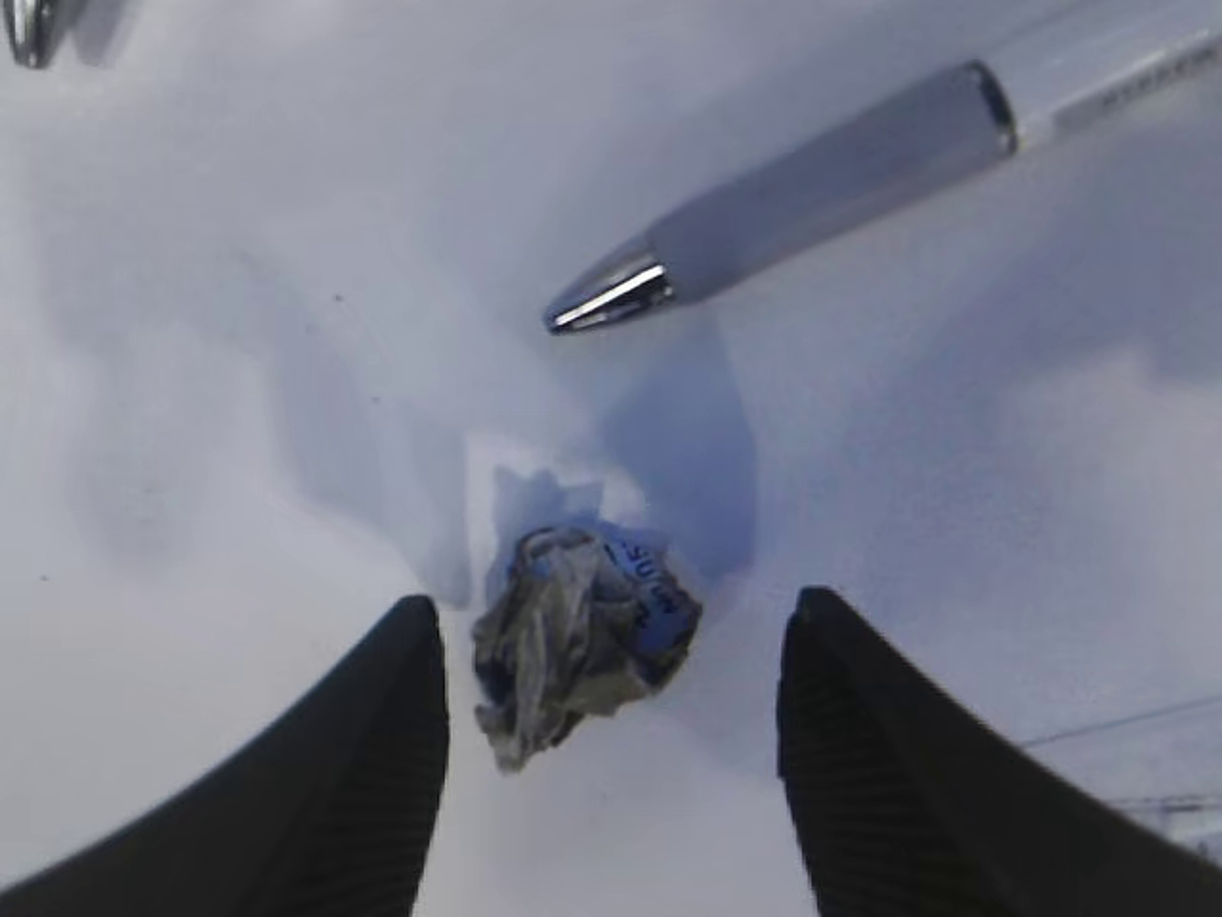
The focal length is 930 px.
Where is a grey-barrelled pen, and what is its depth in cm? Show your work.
Pixel: (1104, 56)
Edge pixels: (861, 115), (903, 205)
Apparent span = sqrt((903 - 861)^2 + (205 - 115)^2) = 99 px
Physical span: about 1.1 cm
Distance from the camera = focal length * physical span / apparent span = 930 * 1.1 / 99 = 10.3 cm
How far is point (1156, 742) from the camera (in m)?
0.137
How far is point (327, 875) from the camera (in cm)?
7.6
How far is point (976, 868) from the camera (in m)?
0.064
